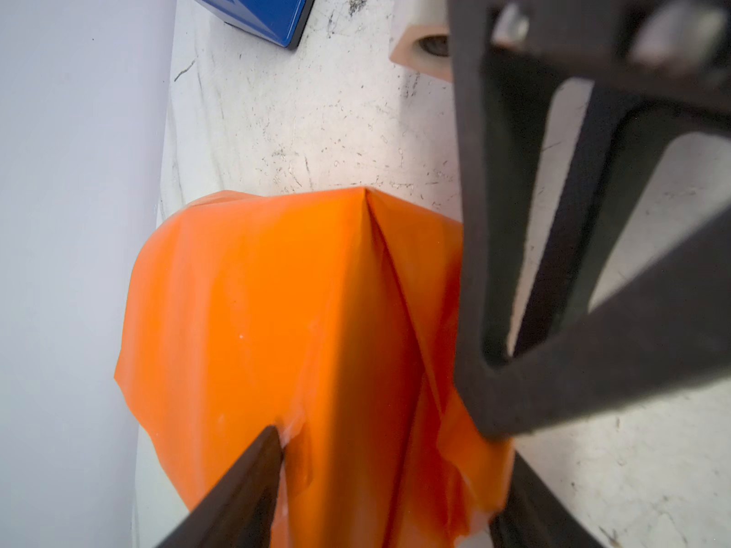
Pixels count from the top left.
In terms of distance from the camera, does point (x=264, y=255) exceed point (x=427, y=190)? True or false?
False.

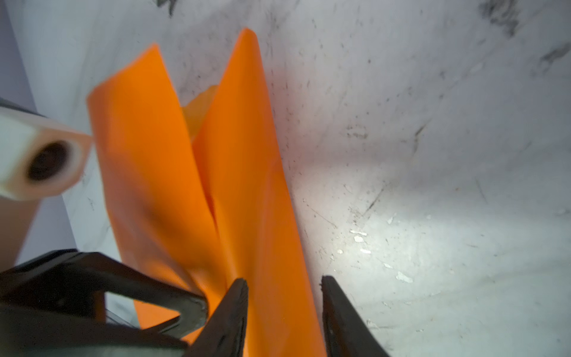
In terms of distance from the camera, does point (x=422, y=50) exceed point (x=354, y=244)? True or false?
False.

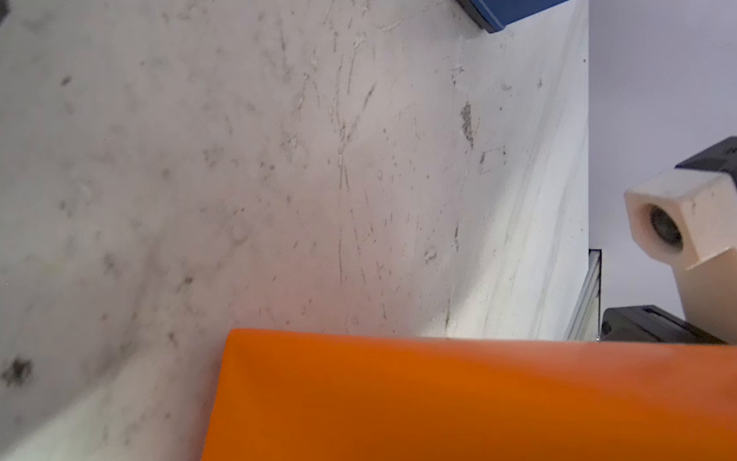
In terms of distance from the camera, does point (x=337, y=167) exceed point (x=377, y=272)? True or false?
False.

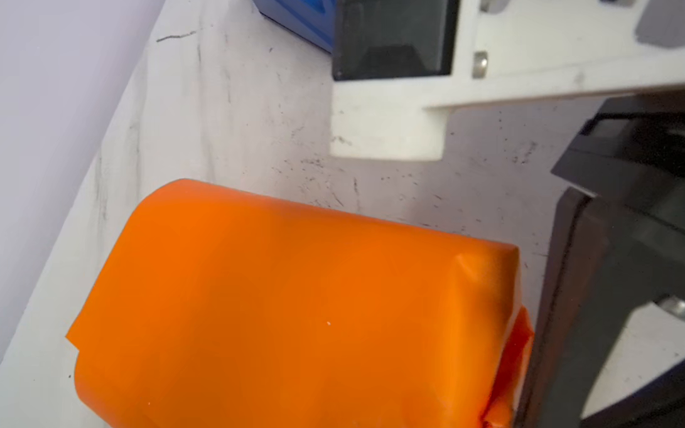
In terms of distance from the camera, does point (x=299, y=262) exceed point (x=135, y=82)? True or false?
False.

